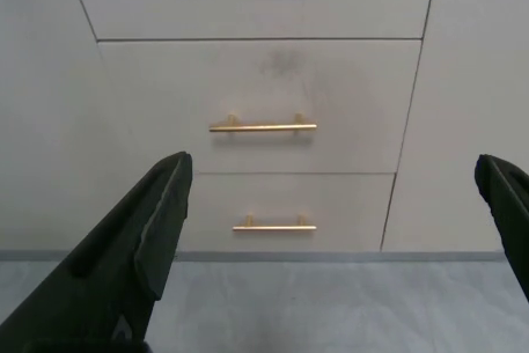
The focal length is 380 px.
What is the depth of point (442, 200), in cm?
61.5
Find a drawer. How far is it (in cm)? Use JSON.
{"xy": [164, 1], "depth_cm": 41.4}
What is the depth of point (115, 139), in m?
0.551
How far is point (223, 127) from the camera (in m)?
0.508
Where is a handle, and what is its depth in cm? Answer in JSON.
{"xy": [247, 227], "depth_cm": 64.3}
